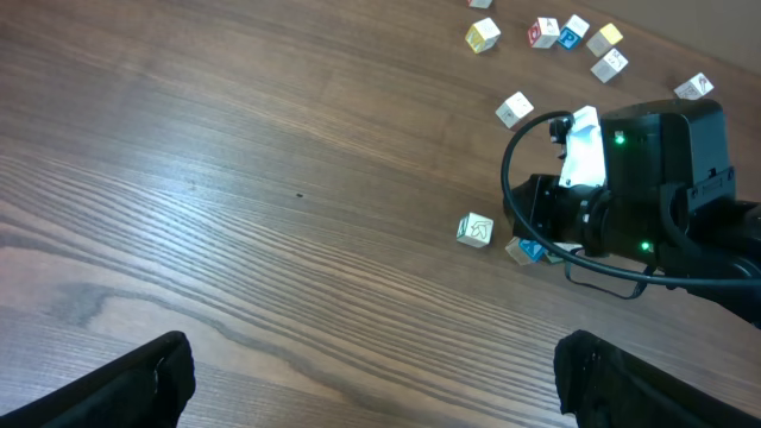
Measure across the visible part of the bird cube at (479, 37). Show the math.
Real span ~ 4.2 cm
Endpoints: (469, 44), (496, 26)
Span in pixels = sqrt((496 - 469)**2 + (44 - 26)**2) = 32 px
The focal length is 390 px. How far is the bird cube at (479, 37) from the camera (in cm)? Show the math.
Depth = focal length * real span / span in pixels = 390 * 4.2 / 32 = 51.2 cm
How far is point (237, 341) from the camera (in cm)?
39.1
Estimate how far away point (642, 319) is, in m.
0.480
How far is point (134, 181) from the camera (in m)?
0.415
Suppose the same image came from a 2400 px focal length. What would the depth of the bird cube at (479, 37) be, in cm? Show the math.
Depth = focal length * real span / span in pixels = 2400 * 4.2 / 32 = 315.0 cm
